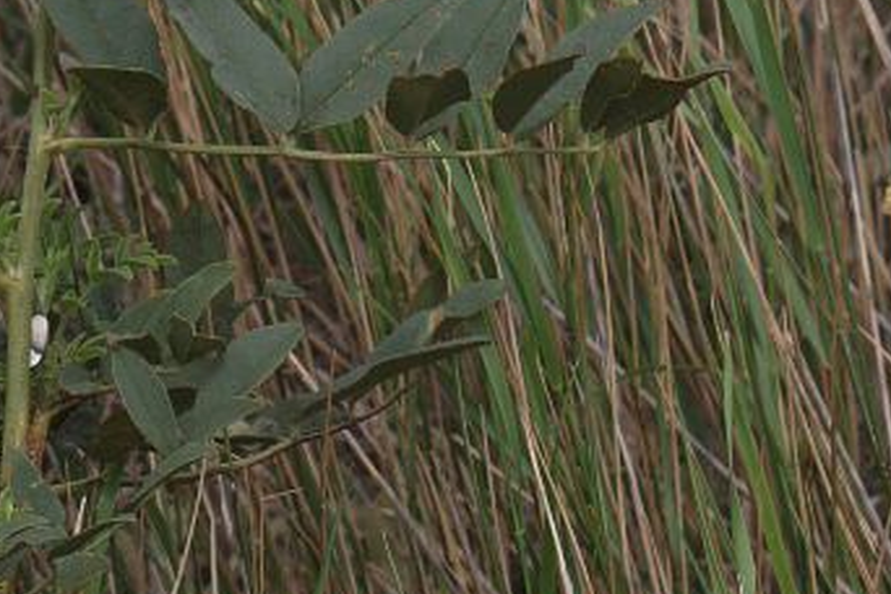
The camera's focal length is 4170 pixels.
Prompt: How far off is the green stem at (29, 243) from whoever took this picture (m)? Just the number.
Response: 0.897

